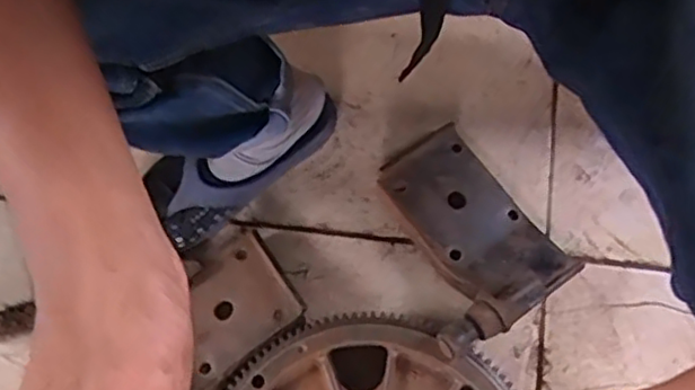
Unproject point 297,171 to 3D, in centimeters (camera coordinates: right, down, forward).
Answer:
(-5.4, -2.5, 76.4)

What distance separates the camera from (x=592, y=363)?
0.699 m

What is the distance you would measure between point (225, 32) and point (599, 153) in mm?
477

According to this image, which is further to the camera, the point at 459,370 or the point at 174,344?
the point at 459,370

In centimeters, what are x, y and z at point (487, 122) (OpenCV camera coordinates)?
(15.1, -7.8, 77.0)

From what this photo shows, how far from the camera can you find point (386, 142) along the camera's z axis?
0.779 m

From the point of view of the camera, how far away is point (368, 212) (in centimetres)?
75.4

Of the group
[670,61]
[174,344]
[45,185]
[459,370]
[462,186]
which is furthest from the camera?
[462,186]

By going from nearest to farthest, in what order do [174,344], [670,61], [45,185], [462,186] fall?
[174,344]
[45,185]
[670,61]
[462,186]

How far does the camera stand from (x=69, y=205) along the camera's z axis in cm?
22.0

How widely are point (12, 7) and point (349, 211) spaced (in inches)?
20.59

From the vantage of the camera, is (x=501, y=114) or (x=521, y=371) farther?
(x=501, y=114)

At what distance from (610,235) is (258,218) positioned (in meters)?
0.365

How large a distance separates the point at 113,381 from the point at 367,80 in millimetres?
631

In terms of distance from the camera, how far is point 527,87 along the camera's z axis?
0.776 metres

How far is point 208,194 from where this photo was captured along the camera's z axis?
2.328ft

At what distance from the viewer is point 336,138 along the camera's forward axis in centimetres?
77.5

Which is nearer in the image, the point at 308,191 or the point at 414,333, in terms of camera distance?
the point at 414,333

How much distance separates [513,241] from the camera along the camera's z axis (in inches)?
28.03

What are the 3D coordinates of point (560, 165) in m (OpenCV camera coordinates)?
(0.223, -0.031, 0.750)

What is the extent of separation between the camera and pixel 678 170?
1.244 feet

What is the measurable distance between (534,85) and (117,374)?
26.21 inches
